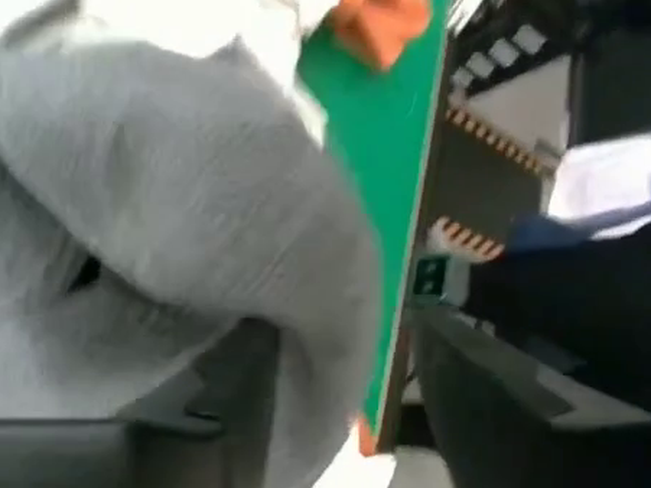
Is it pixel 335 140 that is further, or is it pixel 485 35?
pixel 485 35

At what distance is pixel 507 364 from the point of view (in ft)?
0.24

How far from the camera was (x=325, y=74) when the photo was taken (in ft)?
1.43

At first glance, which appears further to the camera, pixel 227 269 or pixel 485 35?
pixel 485 35

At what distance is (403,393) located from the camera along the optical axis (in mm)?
436

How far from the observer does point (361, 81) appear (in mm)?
458

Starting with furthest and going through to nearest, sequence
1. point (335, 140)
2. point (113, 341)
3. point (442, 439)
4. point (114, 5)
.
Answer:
1. point (335, 140)
2. point (114, 5)
3. point (113, 341)
4. point (442, 439)

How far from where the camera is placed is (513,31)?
0.67 metres

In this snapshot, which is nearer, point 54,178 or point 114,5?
point 54,178

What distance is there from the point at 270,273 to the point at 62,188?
54mm

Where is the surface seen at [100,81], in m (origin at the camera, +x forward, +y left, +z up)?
(0.104, 0.052, 0.037)

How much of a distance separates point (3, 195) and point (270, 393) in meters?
0.09

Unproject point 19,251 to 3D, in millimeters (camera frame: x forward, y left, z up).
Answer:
(125, 86, -2)

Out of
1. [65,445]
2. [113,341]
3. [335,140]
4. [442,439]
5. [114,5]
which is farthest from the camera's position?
[335,140]

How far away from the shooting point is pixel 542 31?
0.67m

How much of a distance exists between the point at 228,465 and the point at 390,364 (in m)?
0.38

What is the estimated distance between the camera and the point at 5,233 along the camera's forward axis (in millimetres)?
124

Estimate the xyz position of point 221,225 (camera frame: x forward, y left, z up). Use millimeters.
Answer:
(103, 23, 4)

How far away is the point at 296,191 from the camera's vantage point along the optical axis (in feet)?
0.34

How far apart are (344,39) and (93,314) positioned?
0.39 meters

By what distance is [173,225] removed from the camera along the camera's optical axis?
104mm

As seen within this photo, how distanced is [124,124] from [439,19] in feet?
1.71

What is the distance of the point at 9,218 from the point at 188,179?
0.06 metres
